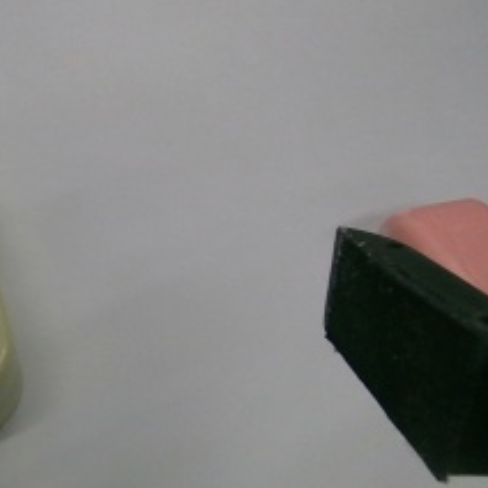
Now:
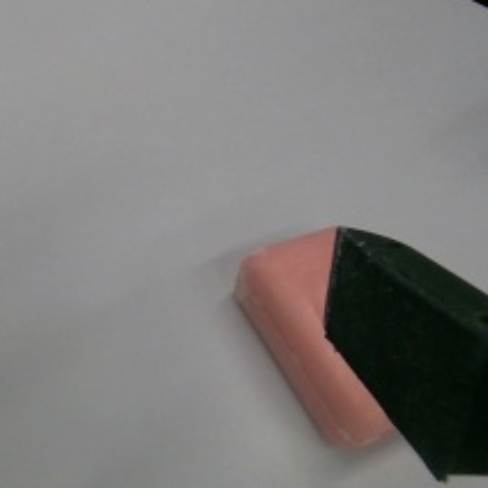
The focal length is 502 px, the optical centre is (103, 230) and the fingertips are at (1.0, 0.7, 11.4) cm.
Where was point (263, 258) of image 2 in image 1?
[406, 218]
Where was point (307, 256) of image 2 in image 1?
[447, 219]
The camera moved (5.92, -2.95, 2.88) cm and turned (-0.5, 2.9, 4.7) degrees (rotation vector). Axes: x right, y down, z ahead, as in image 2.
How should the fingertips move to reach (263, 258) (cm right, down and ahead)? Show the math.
Same point in image 1: (406, 218)
Lens distortion: small
With the camera's turn undone = (406, 218) rotated by (0.5, -2.9, -4.7) degrees = (370, 191)
Shift in x = 370 - 263 = 107 px
Pixels from centre = 370 - 103 = 267 px
Depth = (focal length * move right - pixels from centre * move ahead) / shift = (502 * 5.92 - 267 * 2.88) / 107 = (2971.84 - 768.96) / 107 = 2202.88 / 107 = 20.6 cm
Right of the camera = (x - centre x) * depth / focal length = (263 - 103) * 20.6 / 502 = 6.6 cm
Down from the camera = (y - centre y) * depth / focal length = (258 - 230) * 20.6 / 502 = 1.1 cm
Offset = (right, down, depth) - fingertips = (6.6, 1.1, 20.6) - (1.0, 0.7, 11.4) = (5.6, 0.4, 9.2) cm
Between the fingers? no
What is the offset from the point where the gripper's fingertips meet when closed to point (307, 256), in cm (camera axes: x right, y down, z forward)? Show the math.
Same point in image 1: (447, 219)
Lens distortion: small
With the camera's turn undone = (447, 219) rotated by (0.5, -2.9, -4.7) degrees = (409, 189)
Shift in x = 409 - 307 = 102 px
Pixels from centre = 409 - 103 = 306 px
Depth = (focal length * move right - pixels from centre * move ahead) / shift = (502 * 5.92 - 306 * 2.88) / 102 = (2971.84 - 881.28) / 102 = 2090.56 / 102 = 20.5 cm
Right of the camera = (x - centre x) * depth / focal length = (307 - 103) * 20.5 / 502 = 8.3 cm
Down from the camera = (y - centre y) * depth / focal length = (256 - 230) * 20.5 / 502 = 1.1 cm
Offset = (right, down, depth) - fingertips = (8.3, 1.1, 20.5) - (1.0, 0.7, 11.4) = (7.3, 0.4, 9.1) cm
Between the fingers? no
